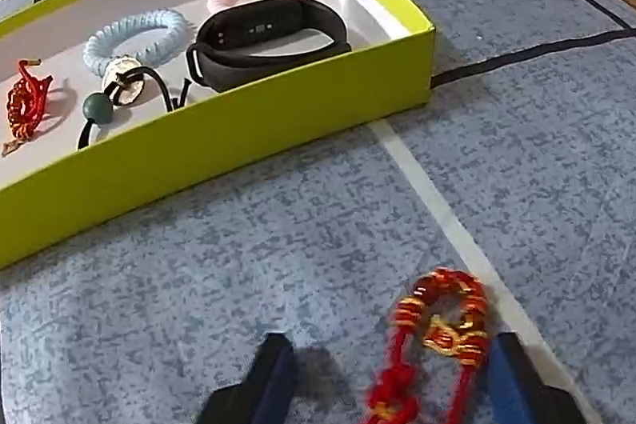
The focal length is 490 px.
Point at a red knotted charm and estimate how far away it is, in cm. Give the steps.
Location: (394, 406)
Endpoints: (372, 387), (464, 413)
Apparent size = sqrt((464 - 372)^2 + (413 - 387)^2) = 96 px
Physical size: about 2.4 cm
Depth = focal length * physical size / apparent size = 490 * 2.4 / 96 = 12.2 cm
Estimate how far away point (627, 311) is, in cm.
13.1
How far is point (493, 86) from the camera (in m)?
0.19
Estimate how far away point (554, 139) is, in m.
0.17
